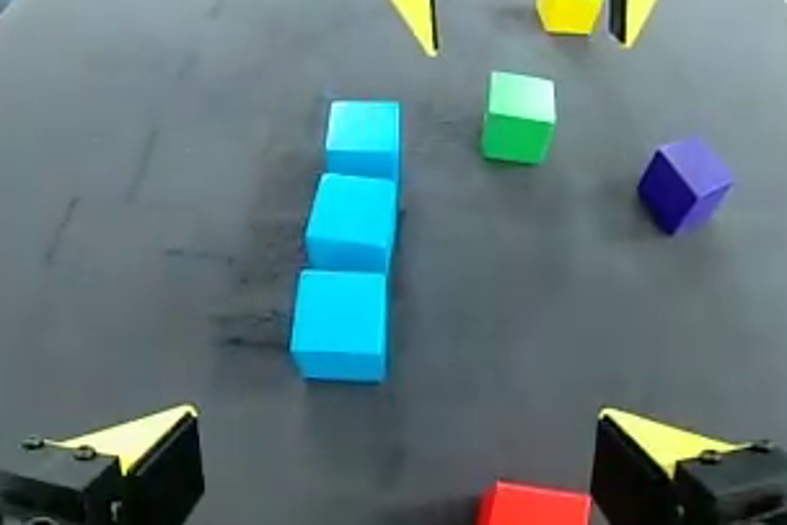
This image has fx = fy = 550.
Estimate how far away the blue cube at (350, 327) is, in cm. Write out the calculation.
Physical span ≈ 3.1 cm
Opposite edges: (294, 324), (387, 329)
Span in the image = √((387 - 294)² + (329 - 324)²) = 93 px
Depth = focal length · physical span / span in the image = 550 · 3.1 / 93 = 18.3 cm
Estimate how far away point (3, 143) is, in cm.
26.5
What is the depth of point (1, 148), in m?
0.26
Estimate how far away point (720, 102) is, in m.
0.29
